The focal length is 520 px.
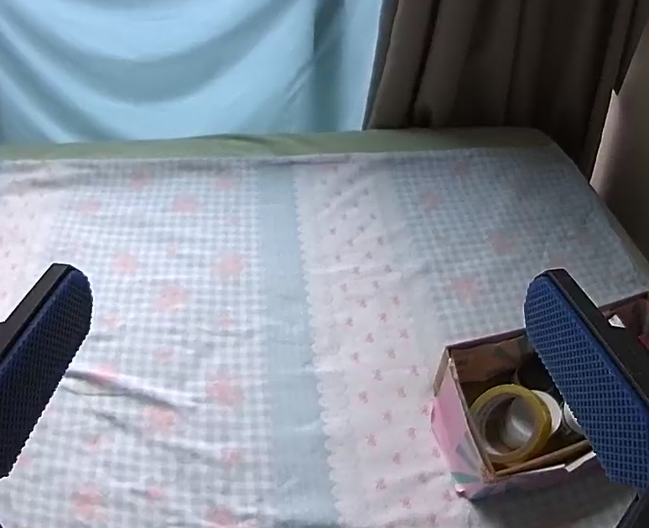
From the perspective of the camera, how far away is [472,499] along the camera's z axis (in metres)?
0.56

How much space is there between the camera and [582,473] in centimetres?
56.1

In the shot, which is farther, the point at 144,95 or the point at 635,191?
the point at 144,95

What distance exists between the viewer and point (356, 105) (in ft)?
4.08

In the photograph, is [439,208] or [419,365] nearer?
[419,365]

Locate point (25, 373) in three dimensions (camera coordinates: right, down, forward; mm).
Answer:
(-56, 25, 88)

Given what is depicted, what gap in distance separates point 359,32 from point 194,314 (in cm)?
77.9

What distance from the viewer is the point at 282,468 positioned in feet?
1.93

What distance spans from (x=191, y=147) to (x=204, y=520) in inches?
28.07

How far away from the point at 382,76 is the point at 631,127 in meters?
0.59

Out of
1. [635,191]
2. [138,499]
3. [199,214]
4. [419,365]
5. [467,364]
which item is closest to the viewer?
[138,499]

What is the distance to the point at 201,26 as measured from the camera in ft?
3.50

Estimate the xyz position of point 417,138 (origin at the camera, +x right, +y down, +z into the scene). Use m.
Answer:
(0.194, -0.256, 1.044)

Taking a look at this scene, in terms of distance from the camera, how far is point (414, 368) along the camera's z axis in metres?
0.69

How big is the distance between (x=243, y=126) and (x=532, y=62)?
725mm

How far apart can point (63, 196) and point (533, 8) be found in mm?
1030

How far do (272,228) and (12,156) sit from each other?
0.59 meters

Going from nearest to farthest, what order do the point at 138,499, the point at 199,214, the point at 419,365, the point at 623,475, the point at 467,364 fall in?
the point at 623,475 → the point at 138,499 → the point at 467,364 → the point at 419,365 → the point at 199,214

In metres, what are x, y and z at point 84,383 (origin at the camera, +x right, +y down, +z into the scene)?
(-0.315, 0.178, 0.638)

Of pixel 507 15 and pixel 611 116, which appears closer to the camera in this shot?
pixel 507 15

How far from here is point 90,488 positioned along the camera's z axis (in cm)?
54.0

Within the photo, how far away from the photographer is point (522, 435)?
1.876ft

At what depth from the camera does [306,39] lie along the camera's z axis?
44.39 inches
